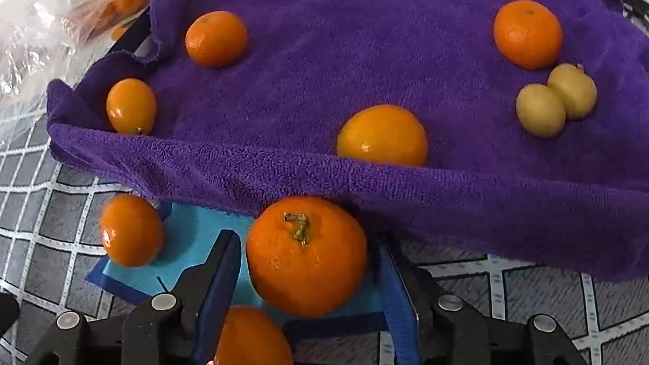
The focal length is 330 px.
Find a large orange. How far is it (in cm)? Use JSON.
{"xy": [305, 245], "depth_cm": 9.6}
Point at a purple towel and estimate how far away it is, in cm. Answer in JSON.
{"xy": [353, 25], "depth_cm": 19.7}
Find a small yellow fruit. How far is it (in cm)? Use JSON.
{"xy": [539, 105], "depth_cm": 11.6}
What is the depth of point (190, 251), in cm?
13.9
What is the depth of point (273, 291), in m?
0.096
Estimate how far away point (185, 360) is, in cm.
6.1
